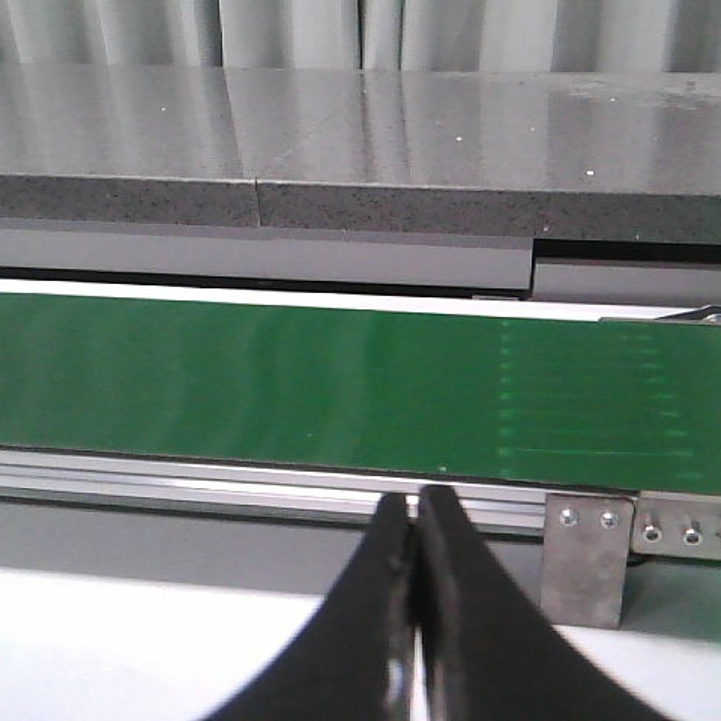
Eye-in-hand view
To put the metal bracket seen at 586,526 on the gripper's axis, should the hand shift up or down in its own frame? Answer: down
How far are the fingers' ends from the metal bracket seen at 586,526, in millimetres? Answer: 196 millimeters
